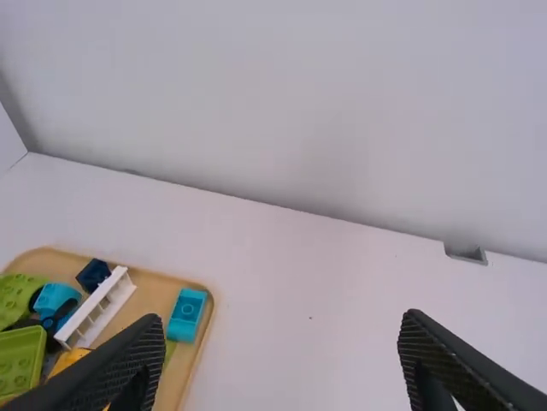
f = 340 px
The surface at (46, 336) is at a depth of 34.4 centimeters.
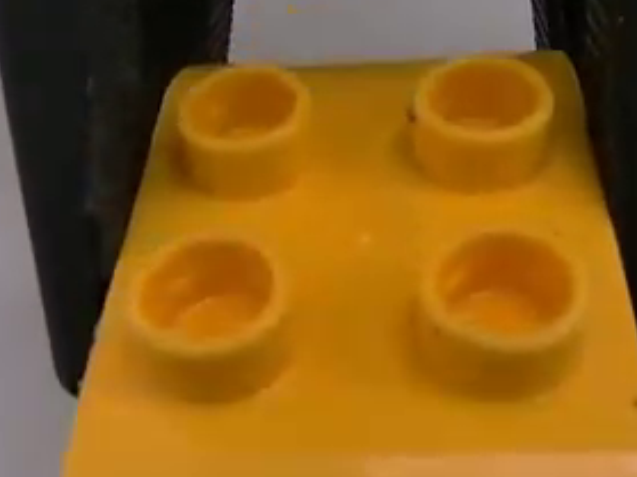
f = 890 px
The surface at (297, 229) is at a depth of 6.3 centimeters.
